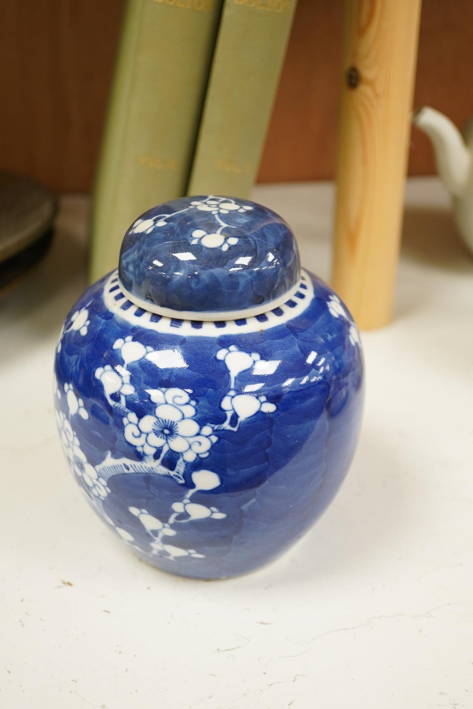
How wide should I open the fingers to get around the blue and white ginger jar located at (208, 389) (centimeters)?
About 12.6 cm across.

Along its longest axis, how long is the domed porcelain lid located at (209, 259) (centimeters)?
My estimate is 7.3 cm.

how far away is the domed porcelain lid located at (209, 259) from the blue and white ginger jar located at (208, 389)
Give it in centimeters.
I'd say 5.3 cm.

